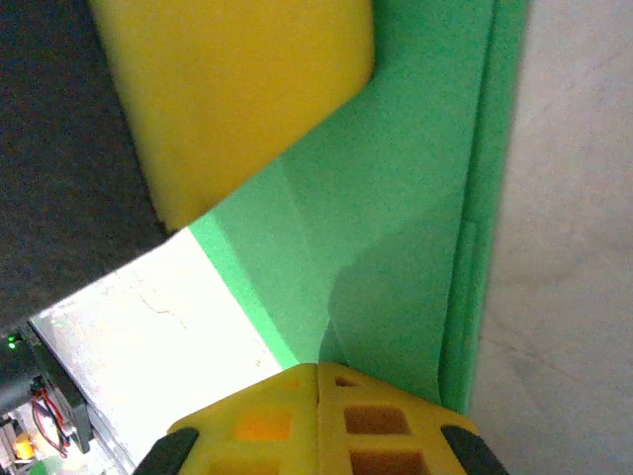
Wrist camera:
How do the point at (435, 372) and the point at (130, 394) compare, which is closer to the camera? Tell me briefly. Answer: The point at (435, 372) is closer.
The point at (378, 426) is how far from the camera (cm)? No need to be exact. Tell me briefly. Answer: Roughly 7 centimeters.
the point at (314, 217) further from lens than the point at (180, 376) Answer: No
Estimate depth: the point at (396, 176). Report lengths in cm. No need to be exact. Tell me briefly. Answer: That's 6 centimeters.
